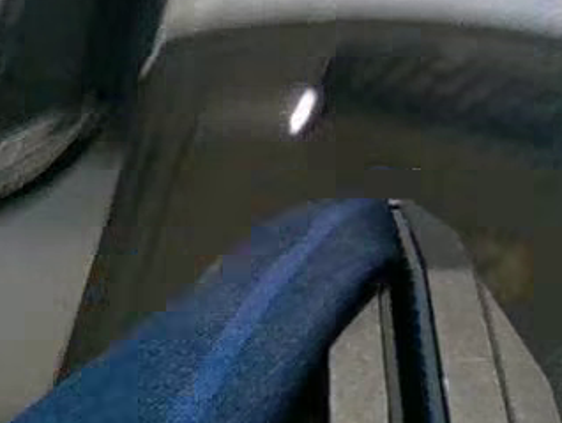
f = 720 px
What's the z-distance of the spot at pixel (440,225) from the camera?
About 3.7 in.
What's the z-distance of the spot at pixel (334,397) from the camera?
About 2.8 in.
What's the z-distance of the spot at pixel (509,338) from the camera?
About 3.1 in.
What's the z-distance of the spot at pixel (377,386) from the camera?
About 2.8 in.
What's the z-distance of the spot at pixel (101,243) from the camera?
About 18.1 in.
What's the z-distance of the spot at pixel (364,218) from the camera?
About 3.7 in.
